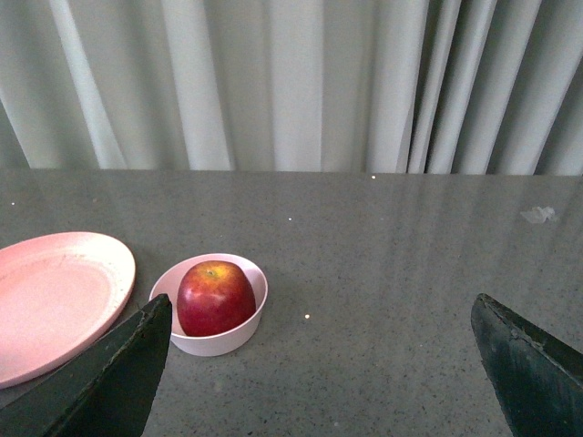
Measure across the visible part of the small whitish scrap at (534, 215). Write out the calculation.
Actual size ~ 5.4 cm
Opposite edges: (522, 215), (555, 215)
Size in the image = 555 - 522 = 33 px
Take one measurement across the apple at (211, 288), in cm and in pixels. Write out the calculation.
Actual size ~ 7.2 cm
Opposite edges: (204, 261), (222, 332)
Size in the image = sqrt((222 - 204)**2 + (332 - 261)**2) = 73 px
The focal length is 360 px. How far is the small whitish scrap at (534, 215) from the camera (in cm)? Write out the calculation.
Depth = focal length * actual size / size in the image = 360 * 5.4 / 33 = 58.9 cm
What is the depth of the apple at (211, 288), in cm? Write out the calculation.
Depth = focal length * actual size / size in the image = 360 * 7.2 / 73 = 35.5 cm
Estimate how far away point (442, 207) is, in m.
0.623
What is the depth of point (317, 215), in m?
0.599
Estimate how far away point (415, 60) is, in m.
0.581
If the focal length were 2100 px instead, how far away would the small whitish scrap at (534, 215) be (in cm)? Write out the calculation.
Depth = focal length * actual size / size in the image = 2100 * 5.4 / 33 = 343.6 cm
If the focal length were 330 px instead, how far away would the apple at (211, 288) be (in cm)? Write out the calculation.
Depth = focal length * actual size / size in the image = 330 * 7.2 / 73 = 32.5 cm
